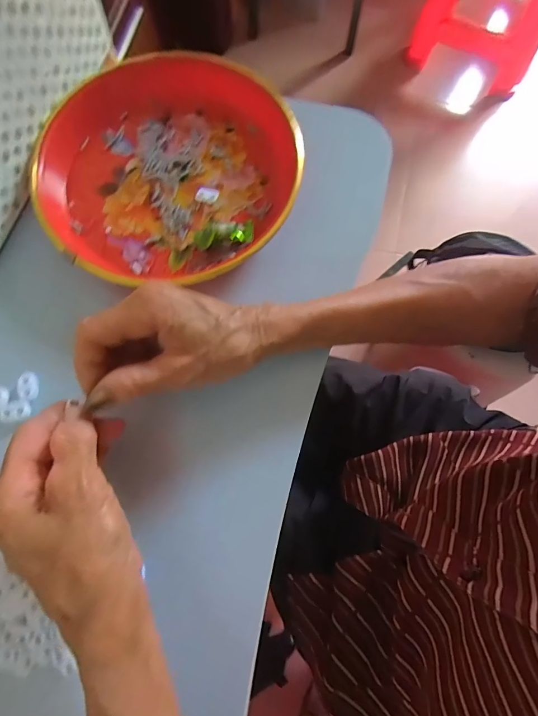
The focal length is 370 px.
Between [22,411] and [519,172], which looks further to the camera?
[519,172]

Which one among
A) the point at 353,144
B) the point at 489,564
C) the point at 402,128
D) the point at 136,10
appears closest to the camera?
the point at 489,564

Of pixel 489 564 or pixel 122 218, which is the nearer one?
pixel 489 564

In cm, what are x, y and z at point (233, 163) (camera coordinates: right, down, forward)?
(-3.2, -17.5, 32.9)

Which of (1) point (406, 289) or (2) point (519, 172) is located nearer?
(1) point (406, 289)

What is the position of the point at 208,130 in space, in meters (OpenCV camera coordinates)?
(-0.055, -0.209, 0.336)

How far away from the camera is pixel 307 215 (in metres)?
0.428

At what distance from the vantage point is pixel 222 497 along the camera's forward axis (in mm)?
296

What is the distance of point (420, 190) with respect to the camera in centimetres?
164.3

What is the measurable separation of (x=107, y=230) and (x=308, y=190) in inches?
8.65

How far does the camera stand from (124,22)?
103.2cm

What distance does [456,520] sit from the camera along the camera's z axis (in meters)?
0.291

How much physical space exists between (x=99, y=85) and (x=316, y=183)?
0.717ft

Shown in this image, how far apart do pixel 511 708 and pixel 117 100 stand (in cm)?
49.8

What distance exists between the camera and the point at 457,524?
0.288 meters

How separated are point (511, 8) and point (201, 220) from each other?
88.03 inches

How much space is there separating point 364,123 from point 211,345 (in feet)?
0.889

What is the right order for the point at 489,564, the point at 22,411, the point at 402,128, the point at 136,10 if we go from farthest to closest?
1. the point at 402,128
2. the point at 136,10
3. the point at 22,411
4. the point at 489,564

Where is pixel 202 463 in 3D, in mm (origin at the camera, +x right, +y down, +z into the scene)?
(-53, 85, 294)

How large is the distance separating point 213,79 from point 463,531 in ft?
1.415

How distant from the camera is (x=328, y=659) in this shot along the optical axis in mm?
339

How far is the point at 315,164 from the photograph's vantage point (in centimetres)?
38.3

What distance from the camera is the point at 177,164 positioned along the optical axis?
324 mm
